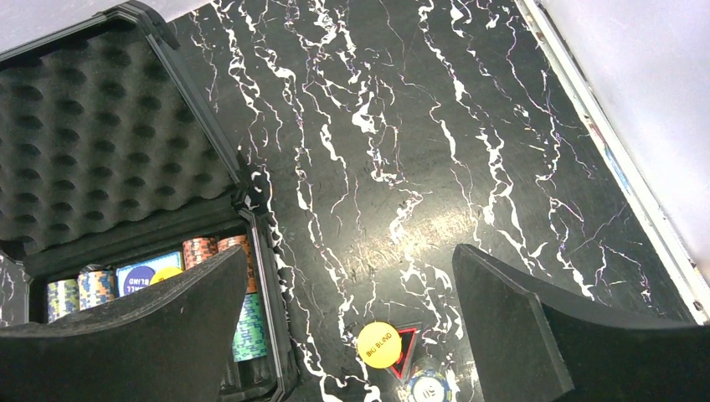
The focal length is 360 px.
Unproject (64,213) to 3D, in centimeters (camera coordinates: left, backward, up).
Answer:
(35.2, -43.3, -1.1)

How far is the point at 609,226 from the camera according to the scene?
0.388 metres

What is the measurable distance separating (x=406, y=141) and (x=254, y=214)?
0.671ft

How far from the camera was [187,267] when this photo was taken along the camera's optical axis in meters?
0.428

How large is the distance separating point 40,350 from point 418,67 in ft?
1.585

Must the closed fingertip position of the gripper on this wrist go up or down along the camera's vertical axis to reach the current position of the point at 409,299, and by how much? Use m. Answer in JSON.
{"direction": "down", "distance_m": 0.090}

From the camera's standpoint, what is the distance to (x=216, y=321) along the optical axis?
0.371 ft

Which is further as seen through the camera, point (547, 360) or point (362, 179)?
point (362, 179)

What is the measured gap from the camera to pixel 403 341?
0.399 m

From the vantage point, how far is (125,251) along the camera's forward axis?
0.448 m

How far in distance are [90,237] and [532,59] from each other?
595 millimetres

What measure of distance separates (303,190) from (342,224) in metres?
0.069

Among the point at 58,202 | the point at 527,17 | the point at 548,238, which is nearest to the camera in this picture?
the point at 548,238

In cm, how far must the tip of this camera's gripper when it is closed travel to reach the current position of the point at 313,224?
30.7

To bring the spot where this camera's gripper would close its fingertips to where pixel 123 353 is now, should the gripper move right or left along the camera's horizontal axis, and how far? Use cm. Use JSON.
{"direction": "left", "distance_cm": 3.6}

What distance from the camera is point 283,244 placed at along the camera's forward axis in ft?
1.493

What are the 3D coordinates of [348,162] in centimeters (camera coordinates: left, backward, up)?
(0.9, -46.2, 5.4)

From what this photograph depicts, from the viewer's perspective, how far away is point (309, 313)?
431mm

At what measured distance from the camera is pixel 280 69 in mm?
512

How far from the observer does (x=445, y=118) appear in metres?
0.450

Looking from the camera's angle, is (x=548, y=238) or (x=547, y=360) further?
(x=548, y=238)

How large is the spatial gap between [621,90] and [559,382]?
0.444 m

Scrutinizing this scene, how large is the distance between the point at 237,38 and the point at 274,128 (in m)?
0.166

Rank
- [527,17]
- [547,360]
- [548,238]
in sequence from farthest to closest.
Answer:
[527,17], [548,238], [547,360]

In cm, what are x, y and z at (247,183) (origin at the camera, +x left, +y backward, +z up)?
(12.6, -42.1, 2.4)

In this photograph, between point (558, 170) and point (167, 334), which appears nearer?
point (167, 334)

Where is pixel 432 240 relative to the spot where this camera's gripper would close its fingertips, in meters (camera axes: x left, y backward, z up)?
(-0.097, -0.272, -0.024)
